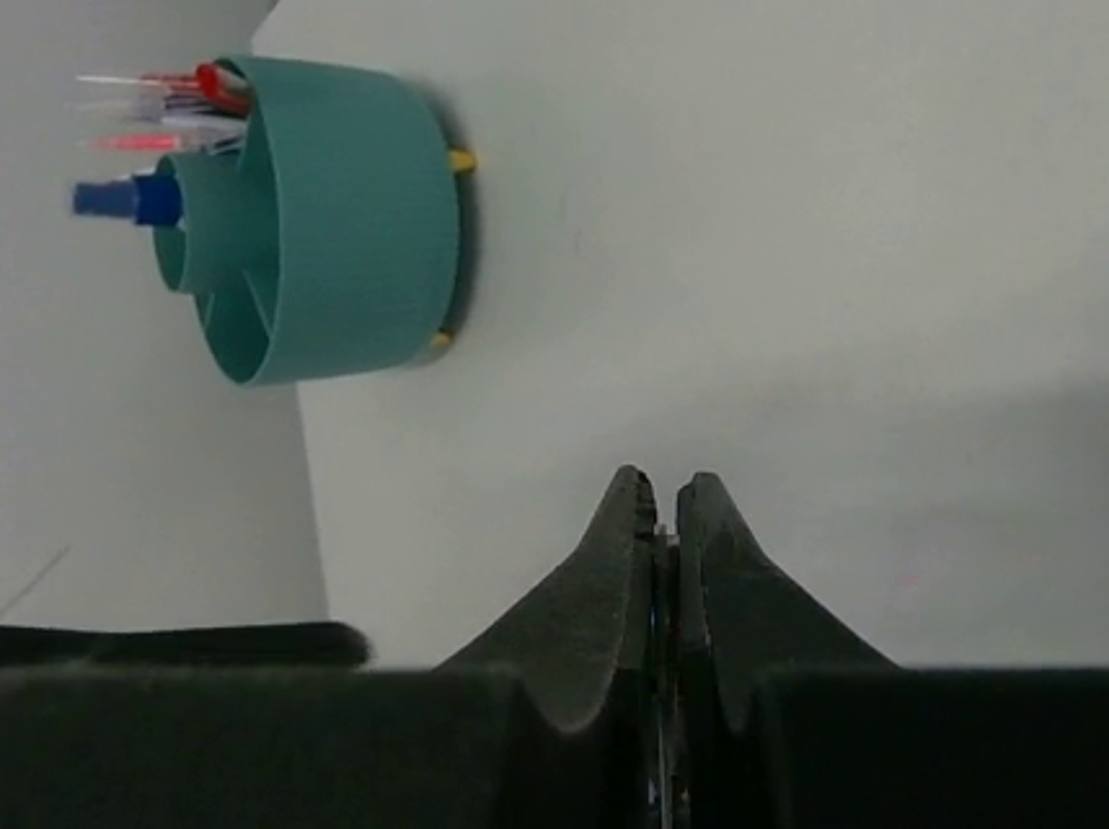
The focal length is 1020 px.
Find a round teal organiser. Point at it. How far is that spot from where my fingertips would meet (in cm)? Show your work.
Where the fingertips would meet: pixel (668, 495), depth ≈ 14.9 cm
Round teal organiser: pixel (316, 249), depth ≈ 41.1 cm
Ahead = object depth − fingertip depth = 41.1 − 14.9 = 26.2 cm
Right of the fingertips ≈ -14.6 cm
Down from the fingertips ≈ -5.8 cm
Straight-line distance = √(ahead² + right² + down²) = √(26.2² + (-14.6)² + (-5.8)²) = 30.5 cm
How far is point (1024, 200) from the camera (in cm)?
25.2
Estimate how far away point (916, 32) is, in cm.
27.4
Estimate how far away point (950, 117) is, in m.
0.267
